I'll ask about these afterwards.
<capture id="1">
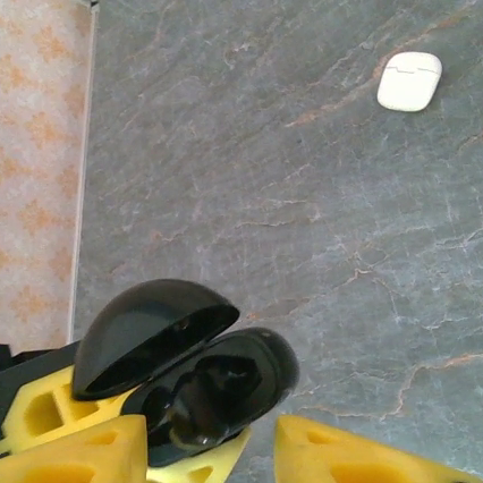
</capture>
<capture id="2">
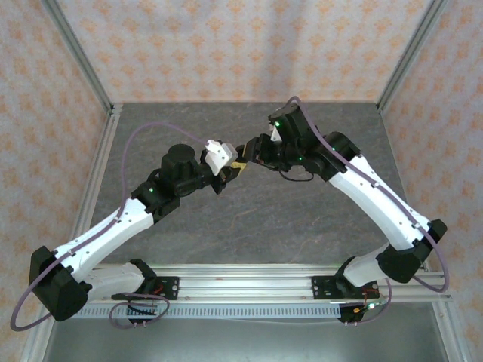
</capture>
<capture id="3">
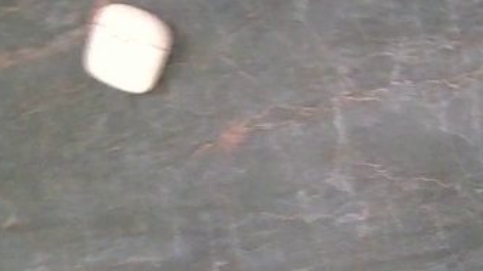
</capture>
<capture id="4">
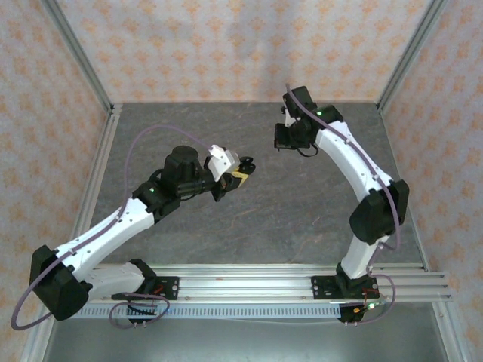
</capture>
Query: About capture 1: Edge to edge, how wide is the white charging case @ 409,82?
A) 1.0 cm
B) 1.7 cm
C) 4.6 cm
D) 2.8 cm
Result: C
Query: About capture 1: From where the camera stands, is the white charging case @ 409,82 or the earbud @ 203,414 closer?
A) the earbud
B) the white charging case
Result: A
